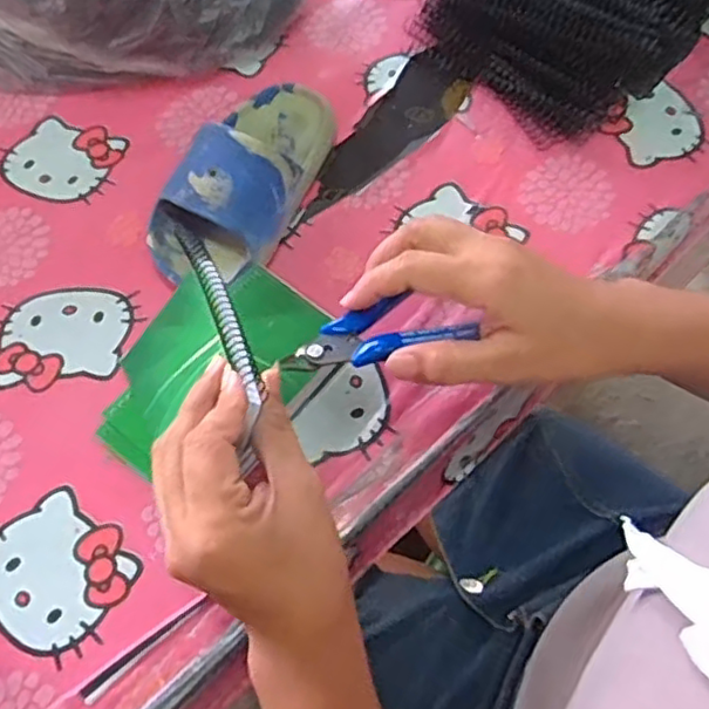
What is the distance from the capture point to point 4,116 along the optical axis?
0.547 m

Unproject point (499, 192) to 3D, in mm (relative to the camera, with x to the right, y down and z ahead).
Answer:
(102, -114, 510)

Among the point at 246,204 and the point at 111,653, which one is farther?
the point at 246,204

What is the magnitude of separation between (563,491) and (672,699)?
0.341m

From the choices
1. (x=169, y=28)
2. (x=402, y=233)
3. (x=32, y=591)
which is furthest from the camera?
(x=169, y=28)

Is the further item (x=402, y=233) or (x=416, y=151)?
(x=416, y=151)

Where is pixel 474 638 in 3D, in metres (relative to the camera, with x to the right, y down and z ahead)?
(0.082, 0.194, 0.521)

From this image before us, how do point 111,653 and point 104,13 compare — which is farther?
point 104,13

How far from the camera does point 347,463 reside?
43.1 cm

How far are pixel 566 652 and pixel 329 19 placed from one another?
0.487 metres

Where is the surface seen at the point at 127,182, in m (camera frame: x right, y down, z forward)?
(-0.163, -0.124, 0.520)

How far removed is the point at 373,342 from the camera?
1.171 feet

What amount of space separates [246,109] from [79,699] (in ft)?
1.255

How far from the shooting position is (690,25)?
0.511 m

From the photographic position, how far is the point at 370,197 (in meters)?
0.511

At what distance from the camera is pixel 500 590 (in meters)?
0.547

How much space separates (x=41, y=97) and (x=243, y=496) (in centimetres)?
40.9

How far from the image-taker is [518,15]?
1.749 ft

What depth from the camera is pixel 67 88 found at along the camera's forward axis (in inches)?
21.64

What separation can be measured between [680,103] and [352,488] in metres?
0.376

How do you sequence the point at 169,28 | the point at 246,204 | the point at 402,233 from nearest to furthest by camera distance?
1. the point at 402,233
2. the point at 246,204
3. the point at 169,28

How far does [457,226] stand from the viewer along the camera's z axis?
359 millimetres

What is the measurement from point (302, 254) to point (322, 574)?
0.791ft
